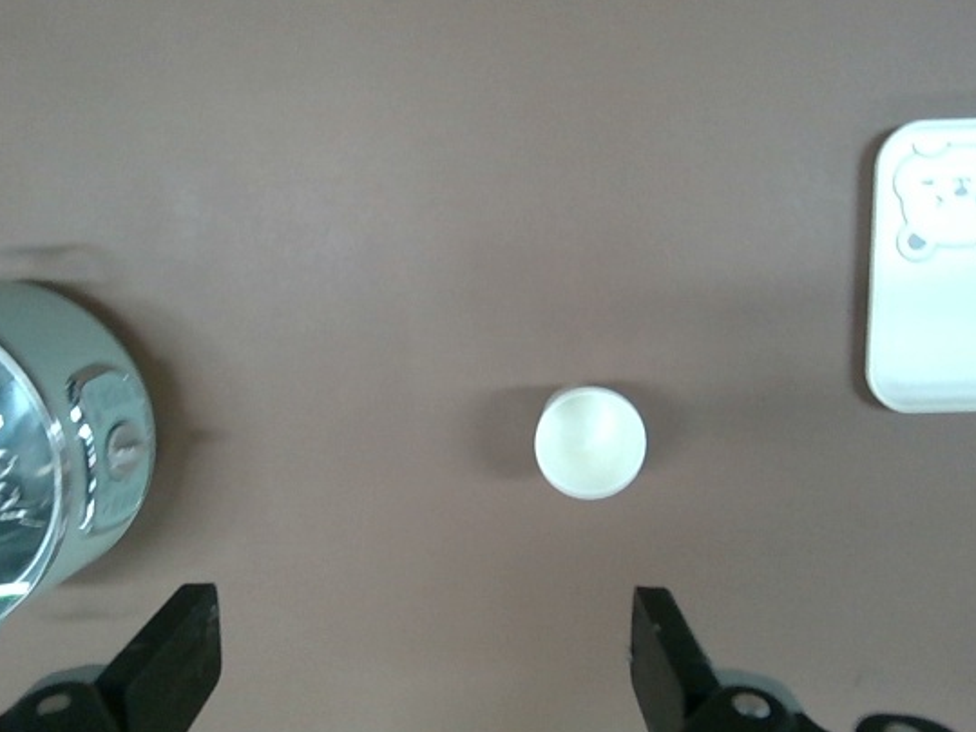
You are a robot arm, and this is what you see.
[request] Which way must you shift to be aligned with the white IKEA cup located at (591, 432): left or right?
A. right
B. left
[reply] A. right
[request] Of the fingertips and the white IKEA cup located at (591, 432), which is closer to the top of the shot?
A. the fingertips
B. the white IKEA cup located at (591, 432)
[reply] B. the white IKEA cup located at (591, 432)
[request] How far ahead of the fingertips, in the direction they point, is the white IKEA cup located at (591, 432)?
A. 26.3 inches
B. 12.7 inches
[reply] B. 12.7 inches
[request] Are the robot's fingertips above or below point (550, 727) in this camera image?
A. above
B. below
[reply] A. above
